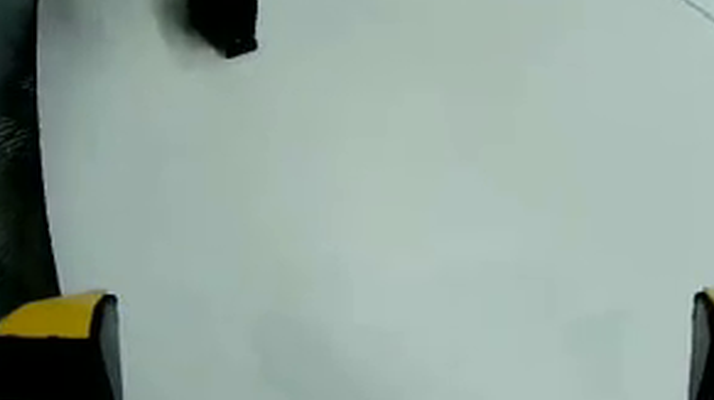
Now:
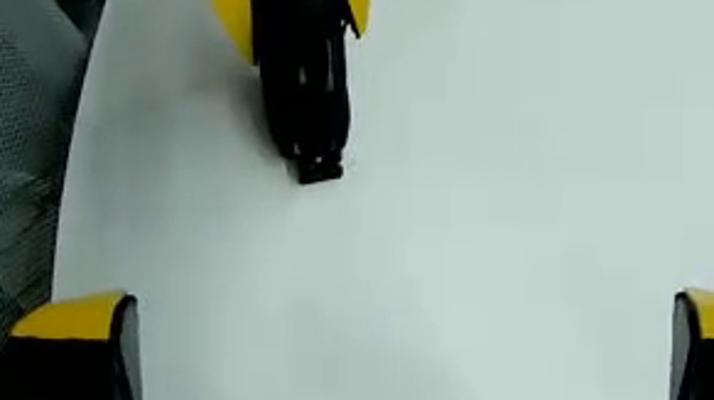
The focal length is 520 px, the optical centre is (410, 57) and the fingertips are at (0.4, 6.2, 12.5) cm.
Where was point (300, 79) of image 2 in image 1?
out of view
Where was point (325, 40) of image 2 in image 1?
out of view
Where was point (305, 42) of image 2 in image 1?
out of view
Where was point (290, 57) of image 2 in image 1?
out of view
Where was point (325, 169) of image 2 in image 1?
[244, 45]
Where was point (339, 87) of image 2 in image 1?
out of view
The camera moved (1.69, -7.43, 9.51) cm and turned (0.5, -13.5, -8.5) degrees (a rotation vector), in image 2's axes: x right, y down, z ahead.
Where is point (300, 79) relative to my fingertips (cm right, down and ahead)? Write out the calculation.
In image 1: out of view, so can't triangulate
Depth by eye ≈ 25.2 cm
Right of the camera = (x - centre x) · depth / focal length = (300 - 410) · 25.2 / 520 = -5.3 cm
Down from the camera = (y - centre y) · depth / focal length = (79 - 57) · 25.2 / 520 = 1.1 cm
From the fingertips = (right, down, depth) - fingertips = (-5.3, 1.1, 25.2) - (0.4, 6.2, 12.5) = (-5.7, -5.1, 12.7) cm
Would closing now pinch that exact spot? no
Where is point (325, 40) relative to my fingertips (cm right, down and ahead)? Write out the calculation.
In image 1: out of view, so can't triangulate
Depth by eye ≈ 25.3 cm
Right of the camera = (x - centre x) · depth / focal length = (325 - 410) · 25.3 / 520 = -4.1 cm
Down from the camera = (y - centre y) · depth / focal length = (40 - 57) · 25.3 / 520 = -0.8 cm
From the fingertips = (right, down, depth) - fingertips = (-4.1, -0.8, 25.3) - (0.4, 6.2, 12.5) = (-4.5, -7.0, 12.8) cm
Would closing now pinch that exact spot? no
